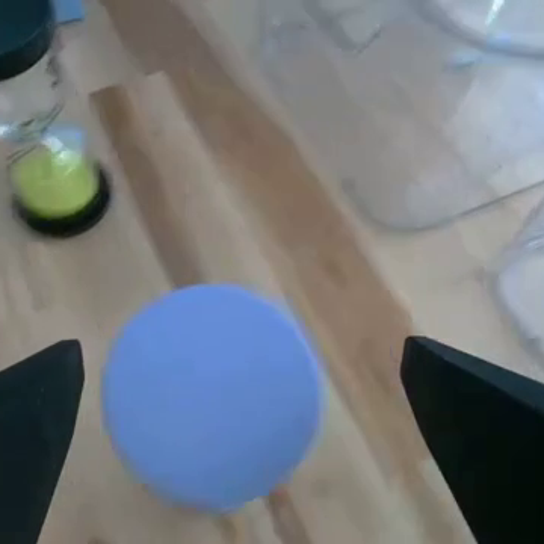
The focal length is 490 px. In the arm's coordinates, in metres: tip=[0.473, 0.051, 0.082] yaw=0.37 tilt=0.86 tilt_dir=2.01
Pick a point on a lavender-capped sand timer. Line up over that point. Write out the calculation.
Lavender-capped sand timer: pixel (213, 393)
Going straight down, the gripper lands at: (253, 354)
Offset right in the picture ≈ -0.008 m
Offset up in the picture ≈ -0.011 m
Picture right, in the arm's axes = (cos(yaw), sin(yaw)) = (cos(0.37), sin(0.37)) = (0.932, 0.362)
Picture up, in the arm's axes = (-sin(yaw), cos(yaw)) = (-0.362, 0.932)
Move = offset right · picture right + offset up · picture up = -0.008 · (0.932, 0.362) + (-0.011) · (-0.362, 0.932) = (-0.003, -0.013) m
Target = tip + move = (0.473, 0.051) + (-0.003, -0.013) = (0.470, 0.038) m
Length of the move = √((-0.003)² + (-0.013)²) = 0.013 m
Lined up before moving (within 0.02 m)? 0.013 < 0.02, so yes
